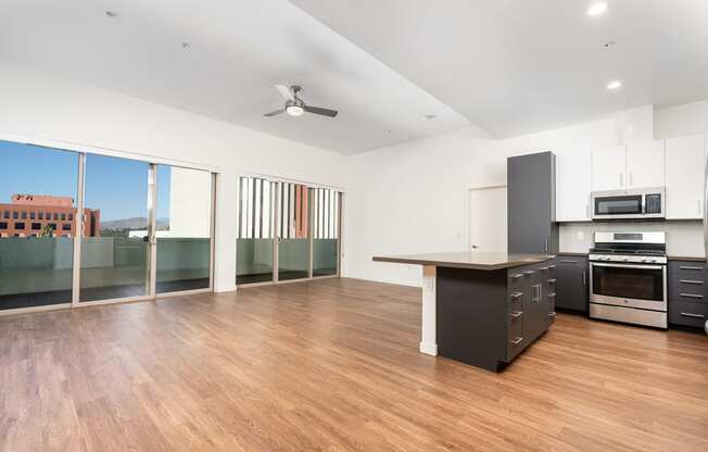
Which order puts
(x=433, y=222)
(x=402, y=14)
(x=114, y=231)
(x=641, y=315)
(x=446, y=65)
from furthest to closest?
1. (x=433, y=222)
2. (x=114, y=231)
3. (x=641, y=315)
4. (x=446, y=65)
5. (x=402, y=14)

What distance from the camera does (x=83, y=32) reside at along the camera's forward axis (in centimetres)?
325

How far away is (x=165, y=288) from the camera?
5.55 meters

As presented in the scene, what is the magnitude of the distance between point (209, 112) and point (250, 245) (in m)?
2.69

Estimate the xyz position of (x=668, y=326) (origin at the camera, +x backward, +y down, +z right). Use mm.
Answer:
(-3775, 1209, 3783)

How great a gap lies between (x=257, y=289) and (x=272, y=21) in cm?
460

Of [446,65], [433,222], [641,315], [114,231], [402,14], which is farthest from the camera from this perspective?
[433,222]

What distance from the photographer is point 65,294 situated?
15.1ft

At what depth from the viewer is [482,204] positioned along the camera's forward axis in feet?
18.8

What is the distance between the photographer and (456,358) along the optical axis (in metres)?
2.68

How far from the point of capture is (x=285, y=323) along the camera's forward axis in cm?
378

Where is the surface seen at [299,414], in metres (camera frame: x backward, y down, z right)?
(-1.88, 1.13, -0.33)

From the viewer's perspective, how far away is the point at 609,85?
3.59 meters

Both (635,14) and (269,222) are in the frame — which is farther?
(269,222)

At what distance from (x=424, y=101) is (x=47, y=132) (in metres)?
5.18

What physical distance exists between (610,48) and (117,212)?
653 centimetres

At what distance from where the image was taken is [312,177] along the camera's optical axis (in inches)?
290

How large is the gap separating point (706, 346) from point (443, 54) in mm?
3945

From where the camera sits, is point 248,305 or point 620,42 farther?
point 248,305

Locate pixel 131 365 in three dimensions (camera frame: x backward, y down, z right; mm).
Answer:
(-2535, 1127, -1794)

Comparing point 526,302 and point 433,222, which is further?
point 433,222

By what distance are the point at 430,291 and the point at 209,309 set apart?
322cm

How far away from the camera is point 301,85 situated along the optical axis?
13.9 ft
